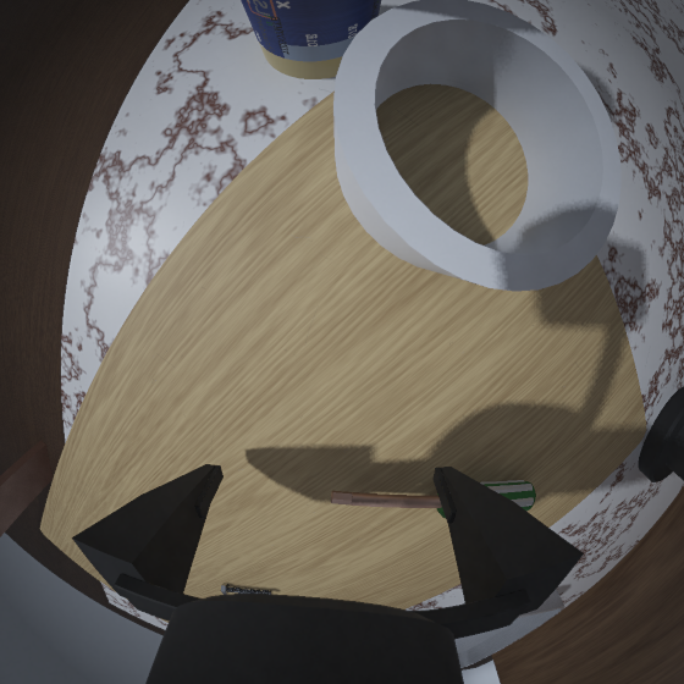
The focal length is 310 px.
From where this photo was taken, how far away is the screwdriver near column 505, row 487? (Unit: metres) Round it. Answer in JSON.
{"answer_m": 0.14}
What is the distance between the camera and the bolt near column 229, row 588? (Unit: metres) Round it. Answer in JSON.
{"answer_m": 0.19}
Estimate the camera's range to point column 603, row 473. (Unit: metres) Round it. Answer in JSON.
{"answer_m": 0.16}
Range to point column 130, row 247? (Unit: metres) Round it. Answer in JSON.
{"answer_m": 0.11}
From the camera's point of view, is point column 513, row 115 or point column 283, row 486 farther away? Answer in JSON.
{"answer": "point column 283, row 486"}
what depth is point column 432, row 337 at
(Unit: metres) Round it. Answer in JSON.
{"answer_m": 0.13}
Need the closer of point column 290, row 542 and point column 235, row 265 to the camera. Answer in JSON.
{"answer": "point column 235, row 265"}
